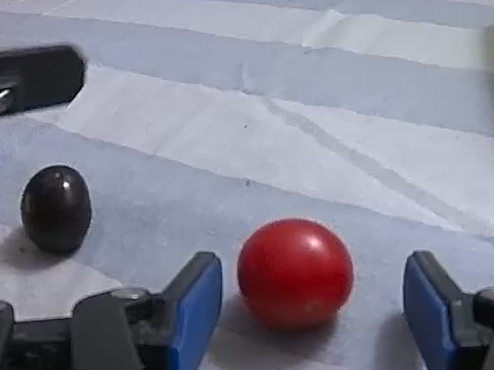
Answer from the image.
Q1. If a card slides sideways across the lens and the small dark oval fruit at (57, 208) is still visible after the round red tomato at (294, 272) is hidden, which side did the card come from, left or right?
a: right
b: left
A1. a

Q2. If the picture were reflected across its vertical centre line, is the round red tomato at (294, 272) then to the left or right of the small dark oval fruit at (57, 208)?
a: right
b: left
A2. b

